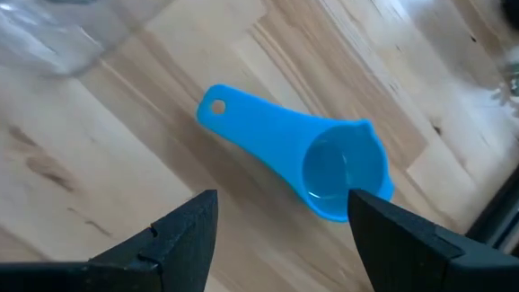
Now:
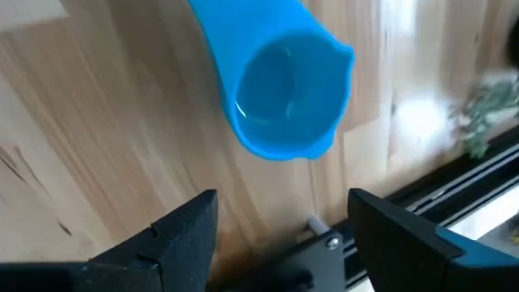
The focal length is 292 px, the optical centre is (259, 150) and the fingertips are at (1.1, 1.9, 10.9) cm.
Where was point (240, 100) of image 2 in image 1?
[312, 188]
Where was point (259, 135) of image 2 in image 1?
[335, 206]
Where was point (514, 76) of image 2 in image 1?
out of view
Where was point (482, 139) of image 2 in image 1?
out of view
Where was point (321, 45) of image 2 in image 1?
[344, 128]
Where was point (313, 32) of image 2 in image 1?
[334, 126]
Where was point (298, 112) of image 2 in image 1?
[356, 177]
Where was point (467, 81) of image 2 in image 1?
[494, 69]
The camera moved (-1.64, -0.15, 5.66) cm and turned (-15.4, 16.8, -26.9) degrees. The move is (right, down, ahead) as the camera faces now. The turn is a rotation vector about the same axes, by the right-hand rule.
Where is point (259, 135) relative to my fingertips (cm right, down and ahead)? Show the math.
Match in image 1: (335, 206)
Lens distortion: small
Corrected for the turn = (335, 206) rotated by (15.4, -16.8, 26.9) degrees = (236, 136)
Parallax in x = 236 − 259 = -23 px
Pixels from centre = 236 − 259 = -23 px
Depth = (focal length × move right − pixels from centre × move ahead) / parallax = (292 × (-1.64) − (-23) × 5.66) / (-23) = (-478.88 − (-130.18)) / (-23) = -348.7 / (-23) = 15.2 cm
Right of the camera = (x − centre x) × depth / focal length = (259 − 259) × 15.2 / 292 = 0.0 cm
Down from the camera = (y − centre y) × depth / focal length = (135 − 150) × 15.2 / 292 = -0.8 cm
From the fingertips = (right, down, depth) − fingertips = (0.0, -0.8, 15.2) − (1.1, 1.9, 10.9) = (-1.1, -2.7, 4.3) cm
Would closing now pinch that exact spot? no
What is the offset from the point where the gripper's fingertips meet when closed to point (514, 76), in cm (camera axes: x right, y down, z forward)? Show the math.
Match in image 1: out of view, so can't triangulate
Depth by eye ≈ 24.8 cm
Right of the camera ≈ 22.0 cm
Down from the camera ≈ -6.4 cm
From the fingertips = (right, down, depth) − fingertips = (22.0, -6.4, 24.8) − (1.1, 1.9, 10.9) = (20.9, -8.3, 13.9) cm
Would closing now pinch that exact spot? no
